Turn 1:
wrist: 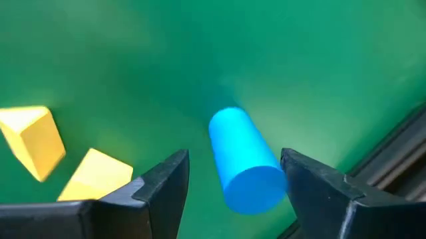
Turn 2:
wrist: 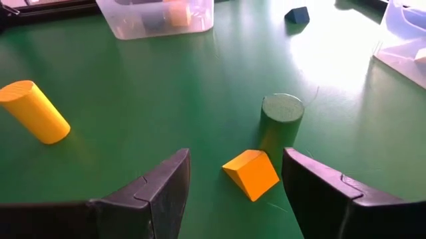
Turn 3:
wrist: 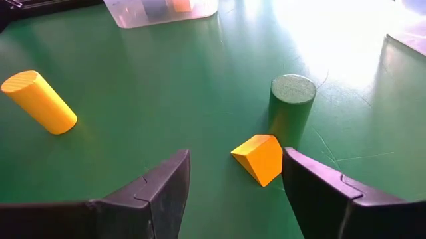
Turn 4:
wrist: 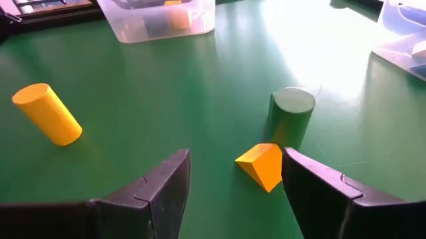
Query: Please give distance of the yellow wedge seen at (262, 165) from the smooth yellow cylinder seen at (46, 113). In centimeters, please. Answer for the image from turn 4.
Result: ~19.9 cm
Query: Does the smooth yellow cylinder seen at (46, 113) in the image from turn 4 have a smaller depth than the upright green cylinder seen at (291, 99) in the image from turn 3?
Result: no
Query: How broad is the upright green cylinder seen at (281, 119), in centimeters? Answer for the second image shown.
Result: ~2.7 cm
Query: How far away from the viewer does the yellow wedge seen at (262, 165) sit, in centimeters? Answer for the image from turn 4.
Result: ~17.7 cm
